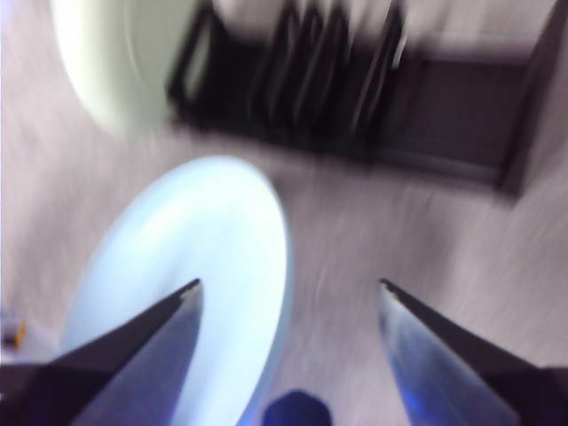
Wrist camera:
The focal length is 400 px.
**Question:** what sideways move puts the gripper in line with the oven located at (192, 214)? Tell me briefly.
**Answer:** I don't see an oven.

**Question:** How far should the end effector advance along its axis to be level with the blue plate located at (205, 231)? Tell me briefly.
**Answer:** It's 20 cm.

**Question:** Where in the image do you see the black rack, and how far from the camera (in centimeters)?
**Answer:** (426, 116), 35 cm

**Question:** Locate a green plate and estimate the distance from the camera (centimeters).
**Answer:** (116, 62), 32 cm

